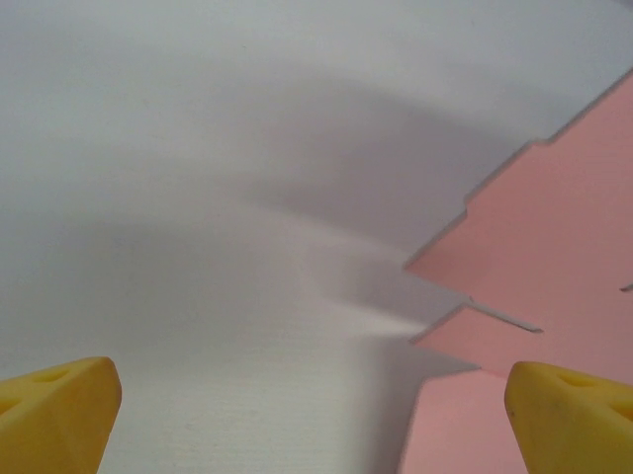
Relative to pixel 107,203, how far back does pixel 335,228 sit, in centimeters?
About 4.9 centimeters
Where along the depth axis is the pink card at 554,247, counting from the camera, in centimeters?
About 12.9 centimeters
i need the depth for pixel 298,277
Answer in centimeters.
About 21.2 centimeters
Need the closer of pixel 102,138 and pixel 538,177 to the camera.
Pixel 538,177
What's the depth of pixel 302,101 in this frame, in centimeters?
About 25.3 centimeters
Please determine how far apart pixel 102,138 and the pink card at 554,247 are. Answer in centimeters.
About 20.5 centimeters
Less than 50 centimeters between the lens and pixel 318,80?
Yes
